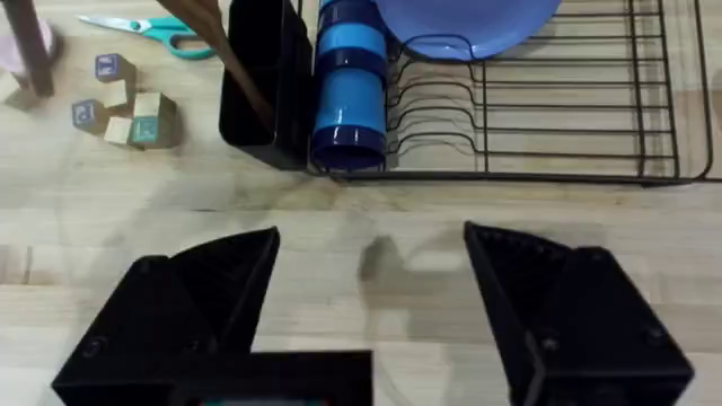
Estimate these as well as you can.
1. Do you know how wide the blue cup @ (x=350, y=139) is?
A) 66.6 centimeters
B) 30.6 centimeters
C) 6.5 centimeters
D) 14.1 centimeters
C
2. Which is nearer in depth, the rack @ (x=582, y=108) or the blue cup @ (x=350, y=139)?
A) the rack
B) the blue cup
B
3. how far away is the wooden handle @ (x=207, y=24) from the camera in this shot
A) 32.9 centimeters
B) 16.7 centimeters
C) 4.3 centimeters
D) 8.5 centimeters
A
